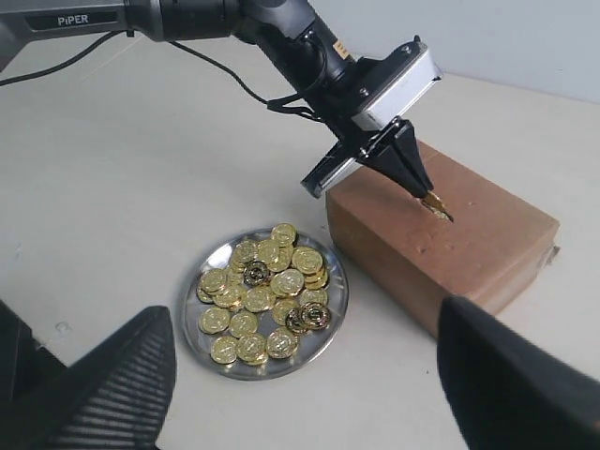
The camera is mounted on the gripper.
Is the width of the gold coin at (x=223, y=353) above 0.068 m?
no

